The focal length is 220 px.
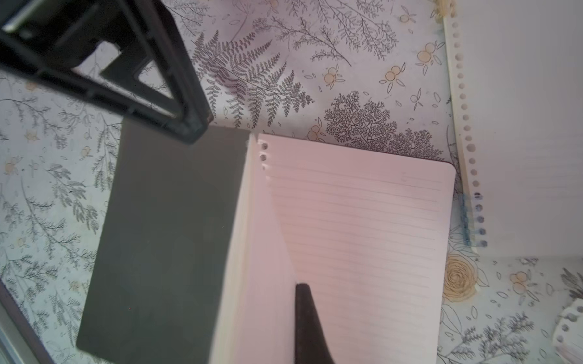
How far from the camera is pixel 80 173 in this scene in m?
0.268

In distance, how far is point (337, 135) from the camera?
0.222 meters

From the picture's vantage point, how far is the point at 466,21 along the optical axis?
0.208 metres

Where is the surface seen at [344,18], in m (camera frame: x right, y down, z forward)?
(0.057, -0.165, 0.229)

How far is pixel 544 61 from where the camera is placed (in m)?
0.196

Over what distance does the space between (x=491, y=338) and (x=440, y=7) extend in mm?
294

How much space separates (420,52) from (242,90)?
0.188 meters

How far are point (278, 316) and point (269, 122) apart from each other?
0.171m

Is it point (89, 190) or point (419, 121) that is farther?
point (89, 190)

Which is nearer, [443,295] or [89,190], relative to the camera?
[443,295]

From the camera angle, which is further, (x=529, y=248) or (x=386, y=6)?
(x=386, y=6)

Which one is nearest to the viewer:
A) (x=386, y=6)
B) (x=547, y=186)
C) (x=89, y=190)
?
(x=547, y=186)

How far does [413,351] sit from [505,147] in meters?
0.193

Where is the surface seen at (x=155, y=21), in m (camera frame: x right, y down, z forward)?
(-0.063, -0.069, 0.098)

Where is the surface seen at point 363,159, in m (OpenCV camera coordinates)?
(0.071, -0.021, 0.214)

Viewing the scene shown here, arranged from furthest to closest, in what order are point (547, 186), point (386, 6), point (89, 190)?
1. point (89, 190)
2. point (386, 6)
3. point (547, 186)

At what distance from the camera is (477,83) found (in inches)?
8.01

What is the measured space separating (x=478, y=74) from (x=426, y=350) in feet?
0.801

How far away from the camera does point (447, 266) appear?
20.1cm

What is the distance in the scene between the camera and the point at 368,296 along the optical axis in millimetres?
208

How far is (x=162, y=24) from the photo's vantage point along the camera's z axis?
10.3 centimetres

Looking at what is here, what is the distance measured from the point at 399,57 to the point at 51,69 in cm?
25.4

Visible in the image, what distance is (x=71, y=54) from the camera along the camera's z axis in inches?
3.55
